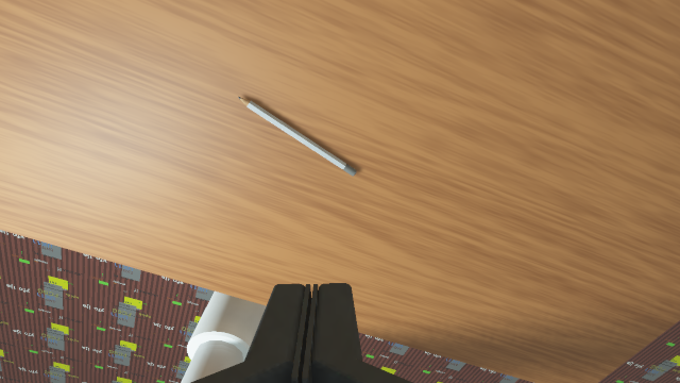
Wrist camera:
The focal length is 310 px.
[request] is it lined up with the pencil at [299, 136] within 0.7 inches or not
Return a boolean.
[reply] False
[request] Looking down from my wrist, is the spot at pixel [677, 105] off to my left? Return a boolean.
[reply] False
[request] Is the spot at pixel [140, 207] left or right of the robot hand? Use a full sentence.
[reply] To bring the tool in line with the spot at pixel [140, 207], nudge it left.
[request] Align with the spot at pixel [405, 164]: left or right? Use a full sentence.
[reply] Relative to the end effector, the spot at pixel [405, 164] falls on the right.
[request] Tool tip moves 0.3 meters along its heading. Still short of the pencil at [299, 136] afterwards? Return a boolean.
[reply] False
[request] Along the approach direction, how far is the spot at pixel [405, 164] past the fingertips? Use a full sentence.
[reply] For the fingertips to be even with the spot at pixel [405, 164], the arm must advance 22.4 centimeters.
